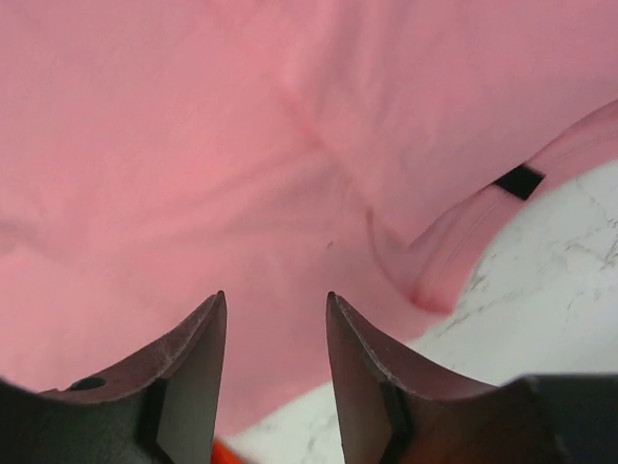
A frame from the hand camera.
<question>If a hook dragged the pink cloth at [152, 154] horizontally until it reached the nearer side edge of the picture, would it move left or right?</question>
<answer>Left.</answer>
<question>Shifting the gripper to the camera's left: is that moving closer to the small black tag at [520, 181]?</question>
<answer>No.</answer>
